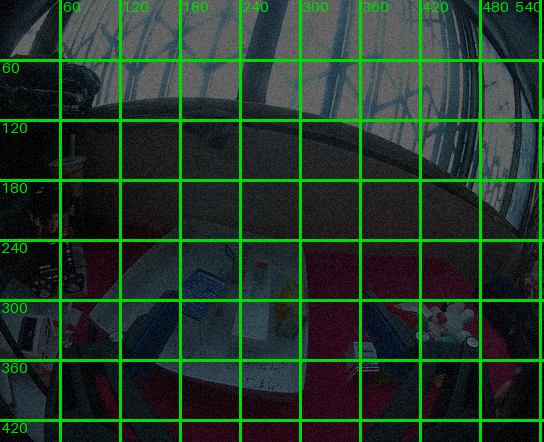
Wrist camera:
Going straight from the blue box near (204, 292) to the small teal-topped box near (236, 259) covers 8.8 centimetres.
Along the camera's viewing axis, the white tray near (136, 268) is 26.3 centimetres out.
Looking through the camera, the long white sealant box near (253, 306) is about 26.6 centimetres away.
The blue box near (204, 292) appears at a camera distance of 23.8 centimetres.
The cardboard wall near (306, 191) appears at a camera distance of 44.1 centimetres.
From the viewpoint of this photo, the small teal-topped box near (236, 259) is 31.5 centimetres away.
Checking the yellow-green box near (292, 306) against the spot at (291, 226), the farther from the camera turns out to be the spot at (291, 226).
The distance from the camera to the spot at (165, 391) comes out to 15.5 centimetres.
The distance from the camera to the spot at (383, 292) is 38.9 centimetres.
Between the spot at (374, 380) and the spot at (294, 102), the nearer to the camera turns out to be the spot at (374, 380).
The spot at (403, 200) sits 47.8 centimetres from the camera.
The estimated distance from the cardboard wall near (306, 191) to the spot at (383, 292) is 28.1 centimetres.
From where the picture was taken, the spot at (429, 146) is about 65.4 centimetres away.
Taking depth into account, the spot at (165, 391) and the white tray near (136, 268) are 18.1 centimetres apart.
